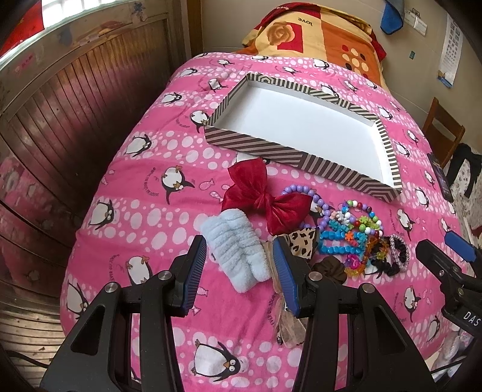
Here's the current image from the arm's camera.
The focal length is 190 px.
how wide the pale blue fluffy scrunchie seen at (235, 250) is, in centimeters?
4.7 centimeters.
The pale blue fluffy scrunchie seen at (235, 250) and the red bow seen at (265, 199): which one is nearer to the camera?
The pale blue fluffy scrunchie.
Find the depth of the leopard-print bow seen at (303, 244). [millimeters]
178 millimeters.
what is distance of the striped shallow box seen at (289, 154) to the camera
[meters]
0.242 meters.
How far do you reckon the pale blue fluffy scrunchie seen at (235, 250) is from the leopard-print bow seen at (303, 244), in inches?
2.8 inches.
